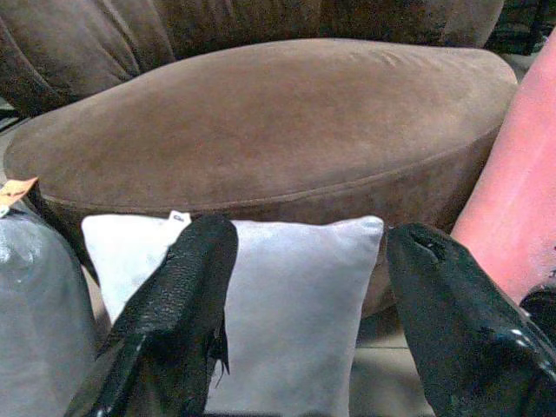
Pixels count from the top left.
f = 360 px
Am I right that the point at column 261, row 289 is closer to the camera than the point at column 179, row 118, or not?
A. Yes
B. No
A.
Which of the point at column 433, row 133 and the point at column 223, row 227 is at the greater distance from the camera?
A. the point at column 223, row 227
B. the point at column 433, row 133
B.
How far away does the point at column 139, row 165 sit from the point where this was shot?
A. 20.6 cm
B. 37.4 cm
B.
Quick one: depth of the point at column 320, row 192?
A. 35.5 cm
B. 50.9 cm
C. 24.7 cm
A.
Estimate the real-world distance between the point at column 223, row 227 and the point at column 320, row 192.
A. 75.7 cm
B. 53.8 cm
C. 27.1 cm
D. 38.2 cm
C.
Would the point at column 190, row 140 be more than 70 cm from the camera in this shot?
A. Yes
B. No
B.
